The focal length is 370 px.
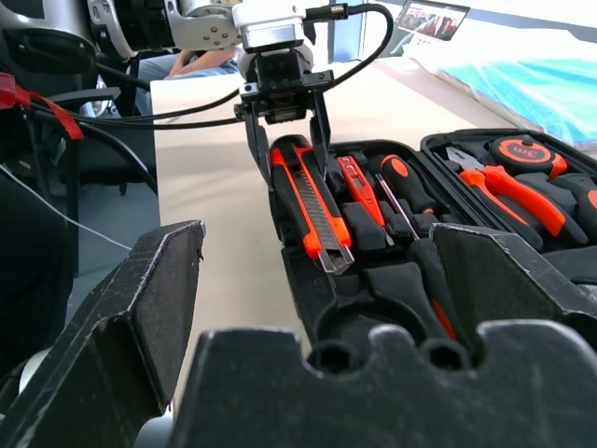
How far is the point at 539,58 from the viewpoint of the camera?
63.4 centimetres

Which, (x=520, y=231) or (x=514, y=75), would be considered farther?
(x=514, y=75)

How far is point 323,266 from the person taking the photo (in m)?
0.22

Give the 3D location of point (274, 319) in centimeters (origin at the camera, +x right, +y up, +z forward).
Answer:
(-1.2, -6.0, 23.1)

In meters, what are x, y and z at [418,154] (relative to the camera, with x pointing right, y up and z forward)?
(0.116, 0.064, 0.346)

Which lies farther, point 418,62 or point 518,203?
point 418,62

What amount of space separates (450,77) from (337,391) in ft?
2.12

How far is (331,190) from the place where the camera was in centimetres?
31.5

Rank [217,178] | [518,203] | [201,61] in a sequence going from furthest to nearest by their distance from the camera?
[201,61] → [217,178] → [518,203]

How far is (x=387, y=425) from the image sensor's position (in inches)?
1.57

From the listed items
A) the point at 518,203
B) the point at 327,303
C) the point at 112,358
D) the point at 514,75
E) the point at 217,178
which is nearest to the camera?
the point at 112,358

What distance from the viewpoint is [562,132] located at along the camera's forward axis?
1.369ft

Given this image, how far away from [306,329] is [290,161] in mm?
134

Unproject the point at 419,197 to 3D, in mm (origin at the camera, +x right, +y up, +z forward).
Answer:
(99, 21, 293)

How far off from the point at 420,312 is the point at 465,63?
57.8cm

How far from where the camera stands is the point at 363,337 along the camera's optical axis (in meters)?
0.20

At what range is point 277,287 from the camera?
0.824ft

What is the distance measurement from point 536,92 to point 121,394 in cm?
62.0

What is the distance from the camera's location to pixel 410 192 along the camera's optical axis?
300 millimetres

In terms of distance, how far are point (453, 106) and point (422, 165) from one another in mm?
241

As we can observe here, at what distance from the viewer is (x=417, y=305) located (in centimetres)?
20.8

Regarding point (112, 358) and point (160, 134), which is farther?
point (160, 134)

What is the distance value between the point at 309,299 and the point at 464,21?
0.95 m
